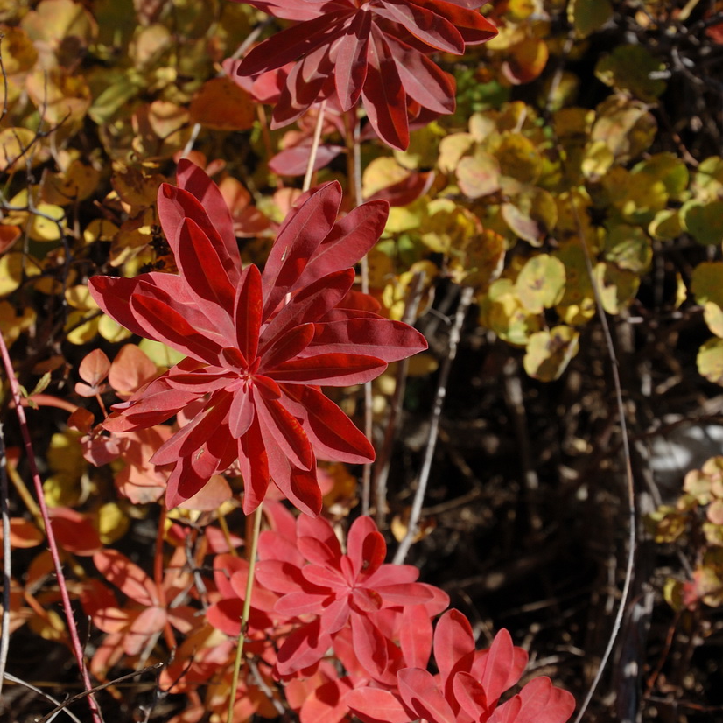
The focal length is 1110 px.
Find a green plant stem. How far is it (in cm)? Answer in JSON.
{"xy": [314, 148], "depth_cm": 31.8}
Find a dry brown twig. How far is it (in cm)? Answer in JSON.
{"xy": [435, 425], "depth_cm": 38.4}
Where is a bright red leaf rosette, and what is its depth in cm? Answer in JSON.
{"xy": [256, 340], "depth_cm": 27.3}
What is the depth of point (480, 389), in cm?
48.6
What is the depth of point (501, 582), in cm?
44.4
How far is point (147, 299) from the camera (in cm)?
26.3
